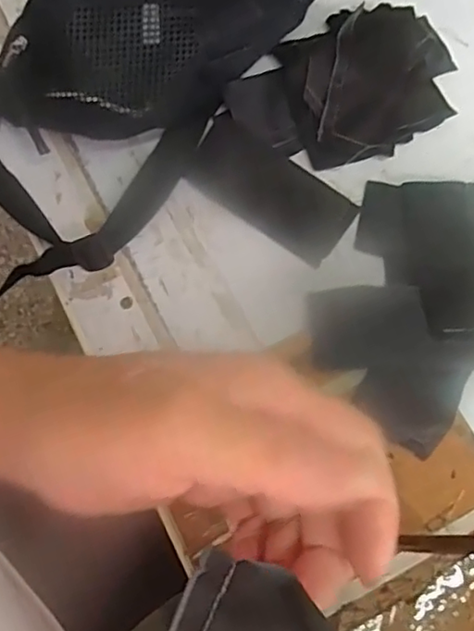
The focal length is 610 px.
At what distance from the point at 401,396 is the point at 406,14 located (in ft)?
0.99

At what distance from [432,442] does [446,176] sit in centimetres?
18.9

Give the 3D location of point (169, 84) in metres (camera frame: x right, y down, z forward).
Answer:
(-0.044, -0.153, 0.396)

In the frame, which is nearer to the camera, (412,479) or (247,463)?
(247,463)

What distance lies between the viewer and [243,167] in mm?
417

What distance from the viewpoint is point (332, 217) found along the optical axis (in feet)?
1.36

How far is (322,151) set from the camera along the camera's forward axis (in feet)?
1.38

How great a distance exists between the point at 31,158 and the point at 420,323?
0.28m

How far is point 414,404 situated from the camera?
358 millimetres

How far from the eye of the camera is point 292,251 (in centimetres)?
40.3

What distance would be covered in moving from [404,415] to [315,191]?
6.44 inches

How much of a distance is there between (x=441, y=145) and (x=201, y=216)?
181mm

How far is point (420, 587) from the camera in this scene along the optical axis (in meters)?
0.33

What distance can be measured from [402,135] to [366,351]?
0.17 meters

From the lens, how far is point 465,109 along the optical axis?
0.45m

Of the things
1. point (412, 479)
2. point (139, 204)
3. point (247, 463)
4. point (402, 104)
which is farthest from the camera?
point (402, 104)

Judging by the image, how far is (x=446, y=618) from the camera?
33.1 cm

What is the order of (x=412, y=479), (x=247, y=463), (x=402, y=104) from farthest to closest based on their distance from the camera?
(x=402, y=104), (x=412, y=479), (x=247, y=463)

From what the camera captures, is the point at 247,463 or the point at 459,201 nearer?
the point at 247,463

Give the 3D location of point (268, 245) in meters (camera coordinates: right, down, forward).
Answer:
(0.020, -0.047, 0.402)

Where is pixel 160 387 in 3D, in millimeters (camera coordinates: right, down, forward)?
(-20, 19, 160)

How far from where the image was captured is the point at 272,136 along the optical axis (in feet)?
1.40

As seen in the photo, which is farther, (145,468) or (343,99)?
(343,99)
